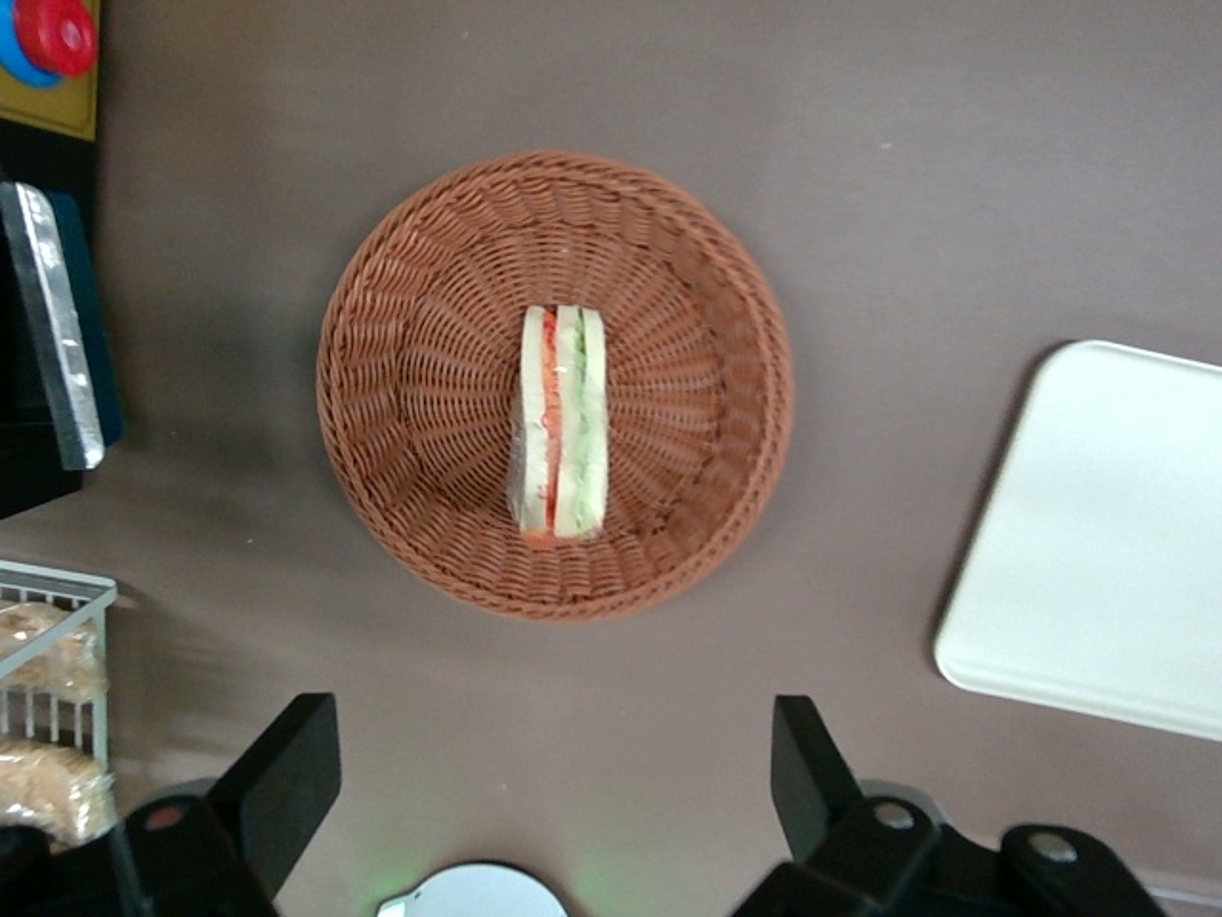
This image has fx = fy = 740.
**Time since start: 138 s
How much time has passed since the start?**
138 seconds have passed since the start.

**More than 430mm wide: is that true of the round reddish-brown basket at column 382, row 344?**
No.

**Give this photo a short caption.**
Sandwich in a round wicker basket

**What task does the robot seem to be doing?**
It seems to be picking up or placing a piece of food.

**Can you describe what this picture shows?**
A view from above shows a wrapped sandwich in a round woven basket on a grey-brown surface, with a pale tray to the right and black gripper fingers at the bottom.

